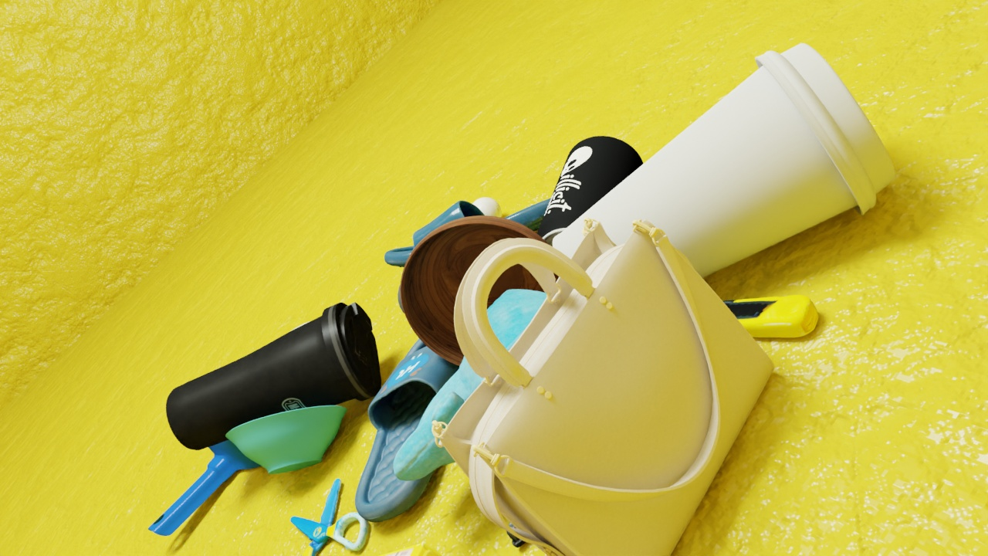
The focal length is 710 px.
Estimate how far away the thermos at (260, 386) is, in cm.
75.5
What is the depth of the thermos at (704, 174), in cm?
52.5
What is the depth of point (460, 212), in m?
0.757
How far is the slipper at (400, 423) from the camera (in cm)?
64.5
